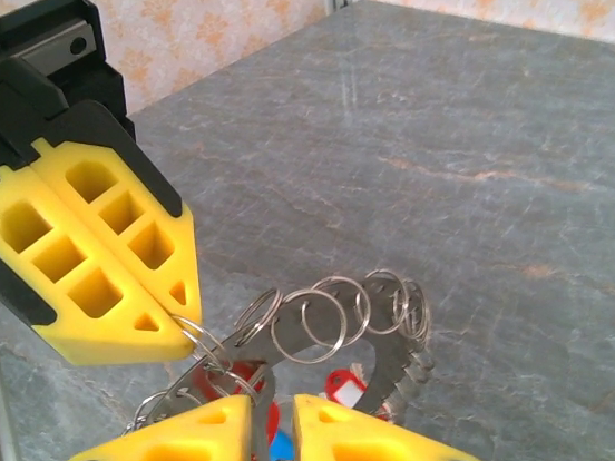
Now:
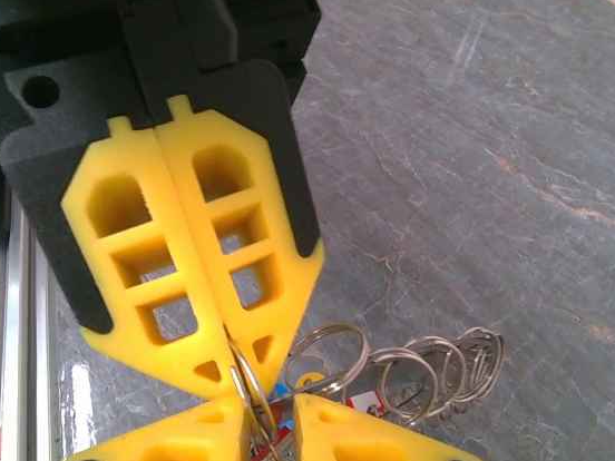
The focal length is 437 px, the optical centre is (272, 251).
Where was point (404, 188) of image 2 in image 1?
[320, 218]
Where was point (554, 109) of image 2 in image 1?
[424, 105]
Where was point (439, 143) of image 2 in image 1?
[337, 168]
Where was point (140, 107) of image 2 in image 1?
moved
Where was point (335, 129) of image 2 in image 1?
[243, 192]
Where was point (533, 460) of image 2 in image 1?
[527, 415]
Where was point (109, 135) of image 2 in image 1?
moved
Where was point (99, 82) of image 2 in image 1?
moved
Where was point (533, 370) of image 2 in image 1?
[493, 330]
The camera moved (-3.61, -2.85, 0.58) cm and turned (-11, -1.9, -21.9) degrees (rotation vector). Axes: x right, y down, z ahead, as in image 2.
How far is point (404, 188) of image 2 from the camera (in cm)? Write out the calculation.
In image 1: (320, 218)
Lens distortion: small
Without the rotation = (320, 218) rotated by (11, 1.9, 21.9) degrees = (361, 157)
Shift in x = 361 - 404 = -43 px
Pixels from centre = 361 - 272 = 89 px
Depth = (focal length × move right - pixels from centre × move ahead) / shift = (437 × (-3.61) - 89 × 0.58) / (-43) = (-1577.57 - 51.62) / (-43) = -1629.19 / (-43) = 37.9 cm
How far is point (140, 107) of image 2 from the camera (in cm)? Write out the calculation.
In image 1: it moved, so can't triangulate
Depth by eye ≈ 8.1 cm
